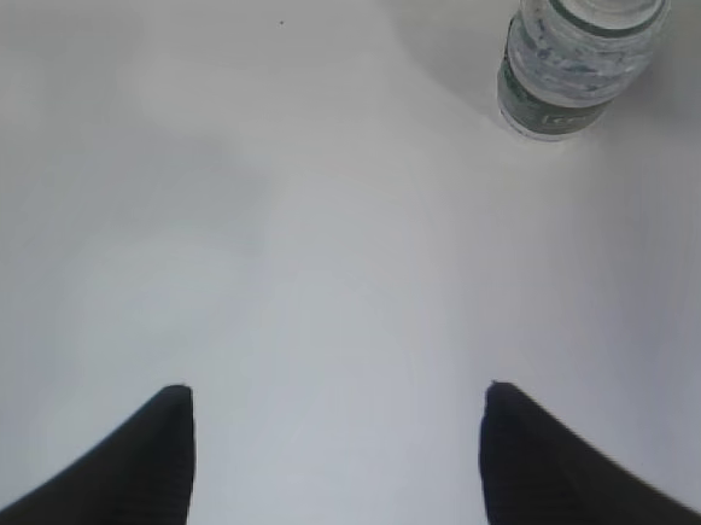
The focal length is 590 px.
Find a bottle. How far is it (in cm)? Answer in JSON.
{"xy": [574, 53], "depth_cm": 22.9}
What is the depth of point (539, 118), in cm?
30.0
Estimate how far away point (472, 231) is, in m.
0.36
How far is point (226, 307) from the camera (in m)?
0.39
